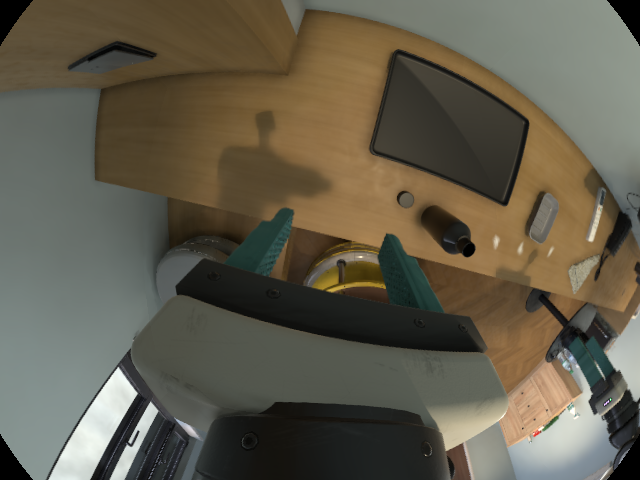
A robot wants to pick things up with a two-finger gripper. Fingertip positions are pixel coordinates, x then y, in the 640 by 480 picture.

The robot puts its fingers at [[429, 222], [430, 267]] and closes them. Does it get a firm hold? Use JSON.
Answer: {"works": false, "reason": "misses"}

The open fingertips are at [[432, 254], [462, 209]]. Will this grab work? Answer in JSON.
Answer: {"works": false, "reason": "slips"}

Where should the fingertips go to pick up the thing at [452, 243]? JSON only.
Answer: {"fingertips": [[442, 261], [472, 217]]}

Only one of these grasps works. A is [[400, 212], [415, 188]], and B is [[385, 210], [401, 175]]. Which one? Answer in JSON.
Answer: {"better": "A", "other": "slips"}

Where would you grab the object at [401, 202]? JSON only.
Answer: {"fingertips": [[396, 208], [412, 188]]}

